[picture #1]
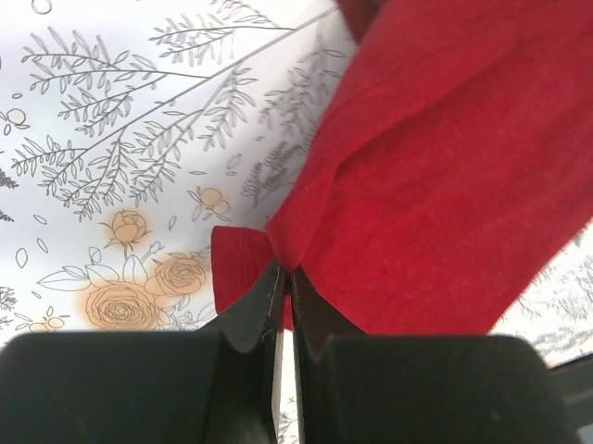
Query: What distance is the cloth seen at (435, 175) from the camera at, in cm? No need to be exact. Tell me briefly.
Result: Estimated at 19 centimetres.
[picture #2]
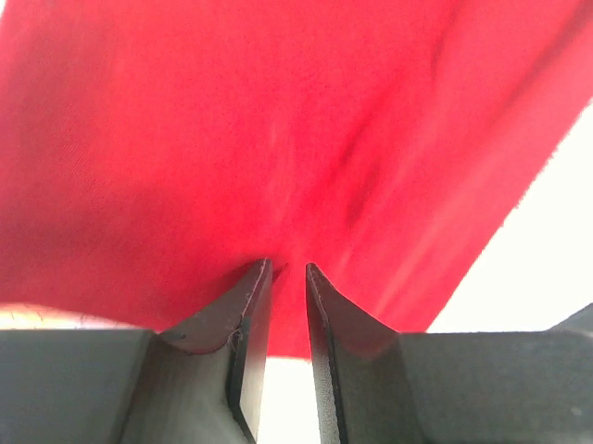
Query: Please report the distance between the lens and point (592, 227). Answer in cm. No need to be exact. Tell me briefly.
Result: Point (592, 227) sits about 26 centimetres away.
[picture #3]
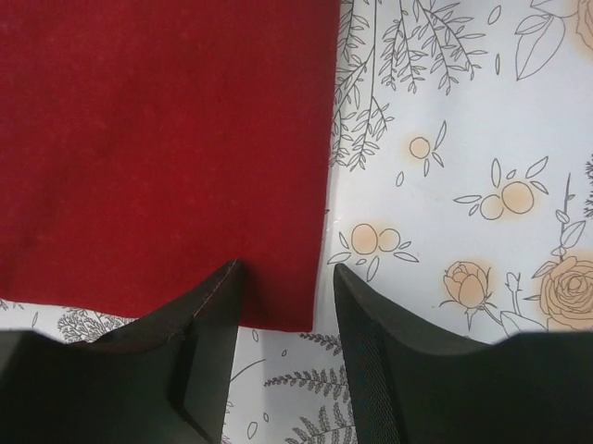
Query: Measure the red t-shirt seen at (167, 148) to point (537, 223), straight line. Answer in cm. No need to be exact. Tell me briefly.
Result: Around 15 centimetres.
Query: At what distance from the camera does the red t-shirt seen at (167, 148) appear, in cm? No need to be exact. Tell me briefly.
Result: 16 centimetres.
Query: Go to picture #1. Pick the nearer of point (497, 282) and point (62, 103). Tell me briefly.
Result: It looks like point (62, 103) is nearer.
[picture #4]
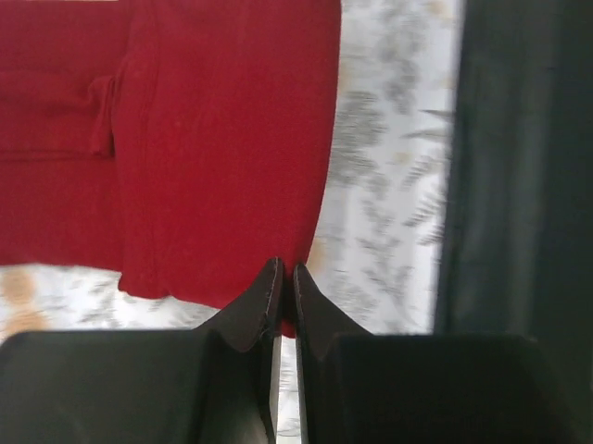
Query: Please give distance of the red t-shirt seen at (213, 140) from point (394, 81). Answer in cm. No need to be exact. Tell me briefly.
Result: 16 centimetres or so.
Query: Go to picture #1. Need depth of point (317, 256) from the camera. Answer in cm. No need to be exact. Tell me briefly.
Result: That's 19 centimetres.
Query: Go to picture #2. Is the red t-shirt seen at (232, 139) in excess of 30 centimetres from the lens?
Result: No
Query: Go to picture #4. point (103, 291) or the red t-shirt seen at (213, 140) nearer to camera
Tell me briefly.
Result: That would be the red t-shirt seen at (213, 140).
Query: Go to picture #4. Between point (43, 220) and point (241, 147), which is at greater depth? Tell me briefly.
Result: Point (43, 220) is more distant.
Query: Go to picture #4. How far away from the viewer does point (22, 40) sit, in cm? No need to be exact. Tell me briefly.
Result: 29 centimetres.
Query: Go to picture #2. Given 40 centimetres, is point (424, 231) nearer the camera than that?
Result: Yes
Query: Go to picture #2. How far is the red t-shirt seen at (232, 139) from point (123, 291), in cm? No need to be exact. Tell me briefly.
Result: My estimate is 7 centimetres.
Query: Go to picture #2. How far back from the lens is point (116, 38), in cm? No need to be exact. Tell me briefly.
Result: It's 9 centimetres away.
